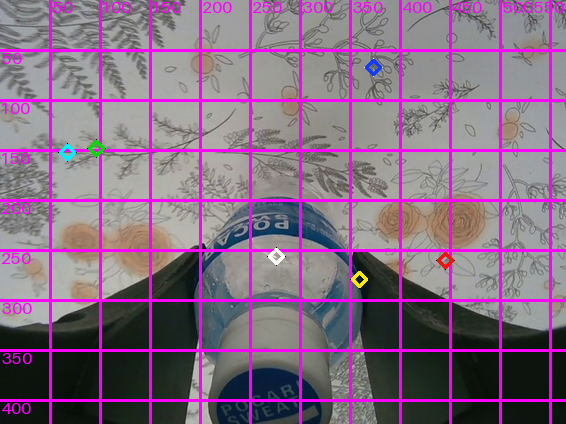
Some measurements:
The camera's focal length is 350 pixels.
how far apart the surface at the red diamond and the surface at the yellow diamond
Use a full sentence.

The surface at the red diamond and the surface at the yellow diamond sit about 149 mm from each other.

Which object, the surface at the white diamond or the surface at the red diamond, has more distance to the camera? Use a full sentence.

Between the surface at the white diamond and the surface at the red diamond, the more distant from the lens is the surface at the red diamond.

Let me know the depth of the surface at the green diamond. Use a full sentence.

The distance from the camera to the surface at the green diamond is 219 mm.

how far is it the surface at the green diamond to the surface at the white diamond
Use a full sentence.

The actual distance between the surface at the green diamond and the surface at the white diamond is close to 168 mm.

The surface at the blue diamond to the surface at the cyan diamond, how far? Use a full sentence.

From the surface at the blue diamond to the surface at the cyan diamond it is 198 mm.

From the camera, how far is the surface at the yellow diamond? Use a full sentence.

Looking through the camera, the surface at the yellow diamond is about 125 mm away.

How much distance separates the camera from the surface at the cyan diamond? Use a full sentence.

From the viewpoint of this photo, the surface at the cyan diamond is 219 mm away.

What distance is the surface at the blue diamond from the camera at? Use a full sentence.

The surface at the blue diamond is at a depth of 208 mm.

